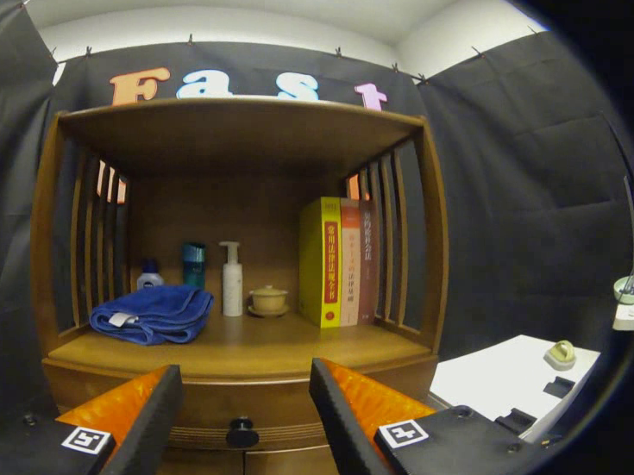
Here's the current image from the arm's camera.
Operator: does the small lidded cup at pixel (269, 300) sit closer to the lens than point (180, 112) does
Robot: No.
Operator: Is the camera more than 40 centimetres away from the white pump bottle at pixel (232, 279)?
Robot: Yes.
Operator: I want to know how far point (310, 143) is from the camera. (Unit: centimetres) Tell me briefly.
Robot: From the viewpoint of this photo, point (310, 143) is 52.0 centimetres away.
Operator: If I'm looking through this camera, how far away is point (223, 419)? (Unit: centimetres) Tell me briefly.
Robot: Point (223, 419) is at a depth of 26.6 centimetres.
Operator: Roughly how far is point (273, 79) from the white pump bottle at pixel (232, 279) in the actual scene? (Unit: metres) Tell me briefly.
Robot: Between point (273, 79) and the white pump bottle at pixel (232, 279), the distance is 1.219 metres.
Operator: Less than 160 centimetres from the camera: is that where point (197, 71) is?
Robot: Yes.
